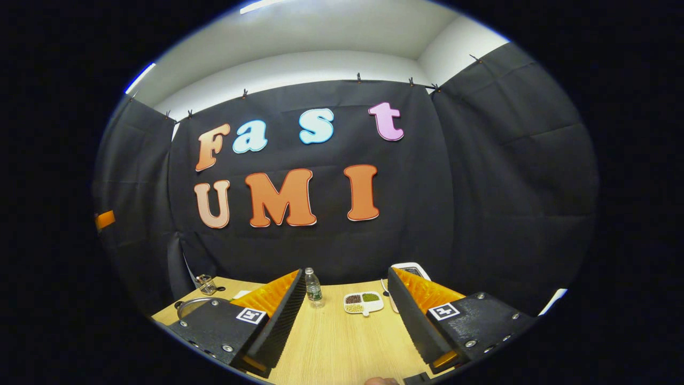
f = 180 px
- Range to pixel <389, 83>? Reply in plain English.
- Pixel <389, 83> appears at a camera distance of 0.843 metres.
- How far does the camera sit from pixel <476, 181>? Reply in plain English.
- Relative to the camera, pixel <476, 181> sits at a depth of 0.652 metres.
- What's the extra depth of pixel <365, 107> beyond pixel <487, 225>? Reply in plain English.
- The difference in camera distance, pixel <365, 107> minus pixel <487, 225>, is 0.254 metres.
- From where this photo was taken, how far away is pixel <297, 206>? Reply in plain English.
- Pixel <297, 206> sits 0.795 metres from the camera.
- How much distance lies between pixel <365, 107> and pixel <297, 206>, point to point? Reply in plain English.
- From pixel <365, 107> to pixel <297, 206> it is 0.705 metres.
